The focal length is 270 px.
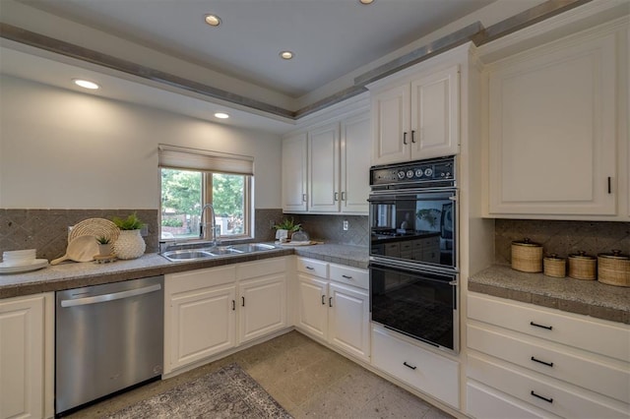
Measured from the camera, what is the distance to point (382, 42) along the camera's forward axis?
2.27m

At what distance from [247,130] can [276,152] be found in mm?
474

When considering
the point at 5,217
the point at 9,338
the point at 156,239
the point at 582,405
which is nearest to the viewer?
the point at 582,405

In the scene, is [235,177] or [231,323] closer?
[231,323]

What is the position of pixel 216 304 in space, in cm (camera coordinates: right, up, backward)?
(-87, -84, -235)

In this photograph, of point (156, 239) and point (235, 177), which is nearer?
point (156, 239)

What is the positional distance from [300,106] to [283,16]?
150 centimetres

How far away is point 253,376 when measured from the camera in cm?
220

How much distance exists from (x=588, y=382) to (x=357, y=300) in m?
1.38

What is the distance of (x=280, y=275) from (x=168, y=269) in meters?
1.08

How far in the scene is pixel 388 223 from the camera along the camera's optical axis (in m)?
2.05

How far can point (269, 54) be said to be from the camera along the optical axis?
7.93 feet

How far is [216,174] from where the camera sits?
315 cm

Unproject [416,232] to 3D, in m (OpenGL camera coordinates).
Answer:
(0.72, -0.16, -1.89)

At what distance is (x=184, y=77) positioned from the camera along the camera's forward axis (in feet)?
8.21

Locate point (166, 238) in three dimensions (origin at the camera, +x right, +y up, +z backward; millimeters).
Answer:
(-1543, -302, -2766)

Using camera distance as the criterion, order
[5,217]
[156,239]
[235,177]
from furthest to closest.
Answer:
[235,177], [156,239], [5,217]

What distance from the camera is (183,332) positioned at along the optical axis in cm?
218

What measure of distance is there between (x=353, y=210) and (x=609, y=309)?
1812 mm

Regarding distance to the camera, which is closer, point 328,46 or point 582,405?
point 582,405

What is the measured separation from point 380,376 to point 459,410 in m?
0.61

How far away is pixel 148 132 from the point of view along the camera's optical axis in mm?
2621

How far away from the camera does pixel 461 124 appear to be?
1.72m
